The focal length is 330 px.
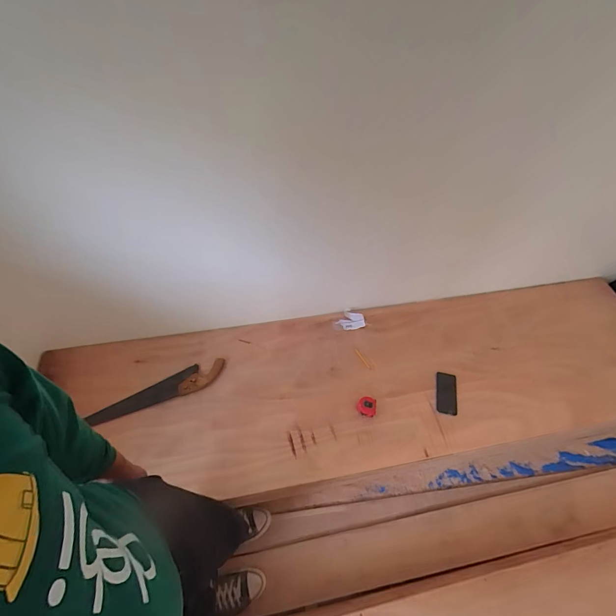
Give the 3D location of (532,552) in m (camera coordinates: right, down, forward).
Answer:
(0.774, 0.841, 1.149)

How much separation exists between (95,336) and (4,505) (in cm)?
120.0

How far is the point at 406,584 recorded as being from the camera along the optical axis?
3.614 feet

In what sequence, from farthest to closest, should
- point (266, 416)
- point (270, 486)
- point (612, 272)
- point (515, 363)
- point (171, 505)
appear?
point (612, 272) > point (515, 363) > point (266, 416) > point (270, 486) > point (171, 505)

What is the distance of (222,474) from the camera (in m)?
1.038

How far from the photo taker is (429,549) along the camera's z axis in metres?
1.145

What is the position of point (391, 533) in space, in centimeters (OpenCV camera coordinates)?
(29.7, 79.9, 118.4)

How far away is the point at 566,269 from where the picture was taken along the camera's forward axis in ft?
5.076

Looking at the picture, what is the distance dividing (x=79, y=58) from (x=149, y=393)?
3.528ft

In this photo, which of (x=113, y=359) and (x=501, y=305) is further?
(x=501, y=305)

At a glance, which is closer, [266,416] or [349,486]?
[266,416]

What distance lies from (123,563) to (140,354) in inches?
40.98

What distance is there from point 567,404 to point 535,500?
38.6cm

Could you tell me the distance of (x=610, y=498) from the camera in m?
1.241

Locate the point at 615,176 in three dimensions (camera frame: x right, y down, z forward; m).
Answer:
(1.223, -0.523, 1.329)

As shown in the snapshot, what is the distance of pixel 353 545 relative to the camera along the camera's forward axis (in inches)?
46.19

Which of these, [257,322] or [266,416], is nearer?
[266,416]

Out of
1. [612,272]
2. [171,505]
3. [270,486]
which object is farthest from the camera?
[612,272]

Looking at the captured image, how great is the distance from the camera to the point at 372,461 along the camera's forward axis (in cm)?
107.7

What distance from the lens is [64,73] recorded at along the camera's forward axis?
31.9cm

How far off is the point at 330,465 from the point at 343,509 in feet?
0.969

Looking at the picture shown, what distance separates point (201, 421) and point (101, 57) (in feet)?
3.465

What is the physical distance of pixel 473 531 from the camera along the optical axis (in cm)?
117.9
